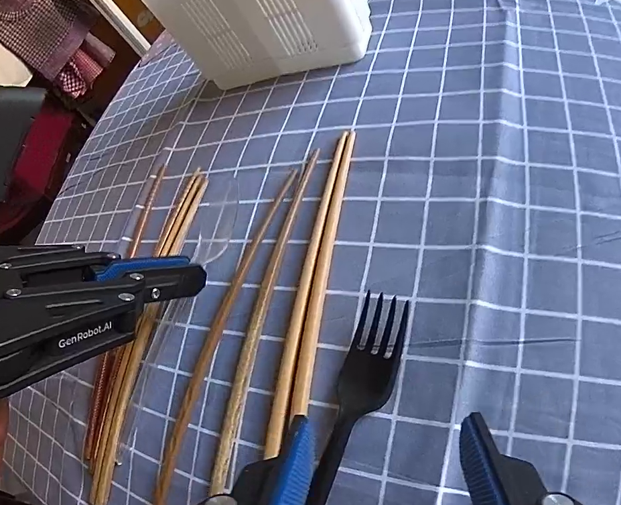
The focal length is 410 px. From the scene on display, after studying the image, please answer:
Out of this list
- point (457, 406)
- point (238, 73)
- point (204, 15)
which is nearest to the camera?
point (457, 406)

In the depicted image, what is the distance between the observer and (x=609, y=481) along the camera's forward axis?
0.113 meters

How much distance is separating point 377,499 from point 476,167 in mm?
171

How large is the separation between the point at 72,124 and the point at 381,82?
148.8cm

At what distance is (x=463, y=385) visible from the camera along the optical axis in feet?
0.520

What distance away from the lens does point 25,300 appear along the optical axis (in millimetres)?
140

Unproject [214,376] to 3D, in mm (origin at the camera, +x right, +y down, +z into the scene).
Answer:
(-54, 65, 213)

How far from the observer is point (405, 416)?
0.163 m

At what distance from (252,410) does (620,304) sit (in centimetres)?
18.4

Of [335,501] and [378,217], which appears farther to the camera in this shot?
[378,217]

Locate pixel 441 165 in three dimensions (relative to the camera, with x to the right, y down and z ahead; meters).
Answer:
(0.068, -0.049, 0.212)

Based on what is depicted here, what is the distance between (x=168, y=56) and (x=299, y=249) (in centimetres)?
36.3

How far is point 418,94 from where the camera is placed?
24.3 centimetres

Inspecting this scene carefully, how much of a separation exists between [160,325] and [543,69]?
291mm

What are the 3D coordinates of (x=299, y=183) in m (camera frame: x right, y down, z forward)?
(-0.007, -0.041, 0.245)

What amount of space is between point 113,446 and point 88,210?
8.85 inches

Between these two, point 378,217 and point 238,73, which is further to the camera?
point 238,73

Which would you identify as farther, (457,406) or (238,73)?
(238,73)

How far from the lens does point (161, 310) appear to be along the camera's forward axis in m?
0.251

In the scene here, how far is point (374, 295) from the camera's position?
19.4cm

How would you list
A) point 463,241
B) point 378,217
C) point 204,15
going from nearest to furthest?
point 463,241
point 378,217
point 204,15

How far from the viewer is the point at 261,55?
26.6cm

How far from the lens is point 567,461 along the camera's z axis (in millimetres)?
125
